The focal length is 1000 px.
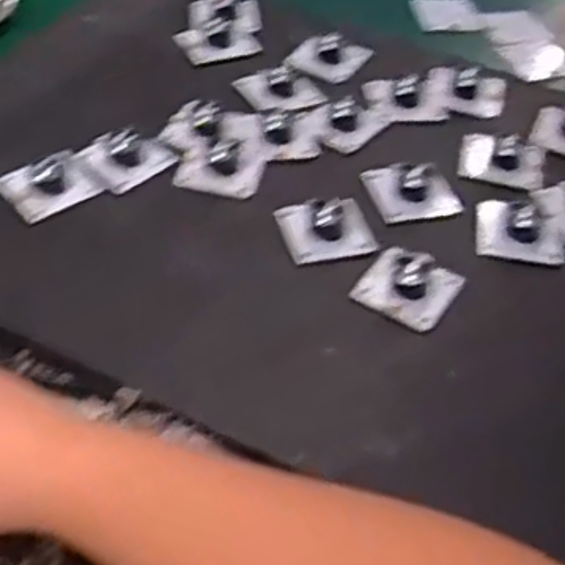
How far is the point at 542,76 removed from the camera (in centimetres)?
70.5

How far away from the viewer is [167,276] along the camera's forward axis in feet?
1.699

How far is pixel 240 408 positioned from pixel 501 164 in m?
0.232

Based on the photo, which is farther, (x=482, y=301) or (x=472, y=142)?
(x=472, y=142)

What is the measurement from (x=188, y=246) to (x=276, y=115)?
111 mm

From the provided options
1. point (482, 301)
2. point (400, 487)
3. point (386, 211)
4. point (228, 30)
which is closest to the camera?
point (400, 487)

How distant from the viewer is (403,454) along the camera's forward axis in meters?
0.456

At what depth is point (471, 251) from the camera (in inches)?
21.81

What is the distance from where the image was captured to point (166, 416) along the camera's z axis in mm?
459

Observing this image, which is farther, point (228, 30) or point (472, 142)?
point (228, 30)

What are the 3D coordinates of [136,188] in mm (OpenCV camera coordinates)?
(-82, -53, 555)

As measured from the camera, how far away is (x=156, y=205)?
0.549 meters

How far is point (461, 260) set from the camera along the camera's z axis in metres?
0.550

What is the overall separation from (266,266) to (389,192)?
0.093m

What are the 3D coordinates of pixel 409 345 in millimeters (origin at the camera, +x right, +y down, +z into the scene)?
(61, 30, 496)

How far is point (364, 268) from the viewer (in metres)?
0.536

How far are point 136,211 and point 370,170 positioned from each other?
0.456ft

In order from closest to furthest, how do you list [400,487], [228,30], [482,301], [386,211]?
[400,487] → [482,301] → [386,211] → [228,30]

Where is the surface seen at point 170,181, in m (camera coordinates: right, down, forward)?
(-0.063, -0.057, 0.559)

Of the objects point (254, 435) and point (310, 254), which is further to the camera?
point (310, 254)

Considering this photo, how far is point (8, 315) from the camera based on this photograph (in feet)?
1.621

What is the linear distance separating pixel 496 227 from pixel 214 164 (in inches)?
6.39

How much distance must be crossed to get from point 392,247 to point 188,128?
0.151m
